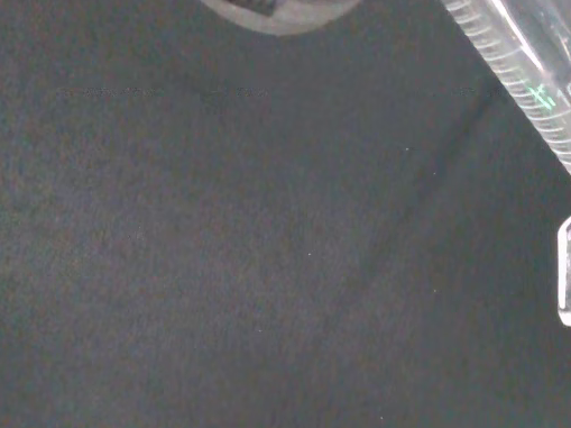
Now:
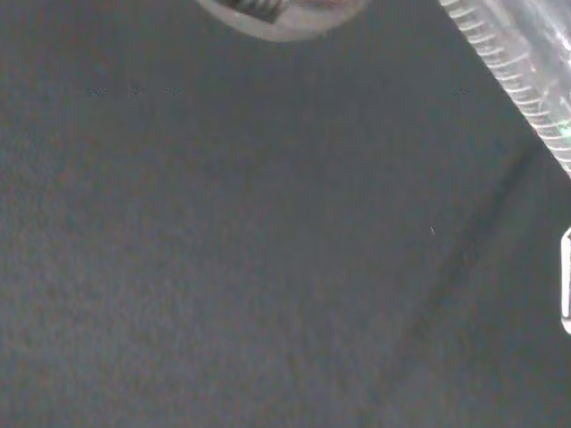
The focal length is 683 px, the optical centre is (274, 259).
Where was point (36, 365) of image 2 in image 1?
[5, 280]
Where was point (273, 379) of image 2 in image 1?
[245, 290]
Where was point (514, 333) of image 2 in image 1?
[470, 244]
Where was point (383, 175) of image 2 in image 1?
[364, 91]
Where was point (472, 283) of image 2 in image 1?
[438, 199]
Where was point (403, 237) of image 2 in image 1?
[378, 154]
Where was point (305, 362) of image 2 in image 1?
[276, 274]
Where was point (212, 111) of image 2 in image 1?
[193, 15]
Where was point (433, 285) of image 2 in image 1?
[402, 201]
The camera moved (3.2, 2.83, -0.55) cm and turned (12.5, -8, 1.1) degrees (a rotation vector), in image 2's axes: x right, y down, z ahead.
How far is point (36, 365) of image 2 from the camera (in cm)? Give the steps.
Same point in image 1: (5, 280)
Lens distortion: small
Corrected for the turn = (5, 280) rotated by (-12.5, 8, -1.1) degrees = (106, 433)
Parallax in x = 106 − 36 = 70 px
Pixels from centre = 106 − 274 = -168 px
Depth = (focal length × move right − pixels from centre × move ahead) ÷ parallax = (683 × 3.2 − (-168) × (-0.55)) ÷ 70 = (2185.6 − 92.4) ÷ 70 = 2093.2 ÷ 70 = 29.9 cm
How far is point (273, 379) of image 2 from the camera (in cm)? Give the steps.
Same point in image 1: (245, 290)
Lens distortion: small
Corrected for the turn = (245, 290) rotated by (-12.5, 8, -1.1) degrees = (344, 444)
Parallax in x = 344 − 273 = 71 px
Pixels from centre = 344 − 274 = 70 px
Depth = (focal length × move right − pixels from centre × move ahead) ÷ parallax = (683 × 3.2 − 70 × (-0.55)) ÷ 71 = (2185.6 − (-38.5)) ÷ 71 = 2224.1 ÷ 71 = 31.3 cm
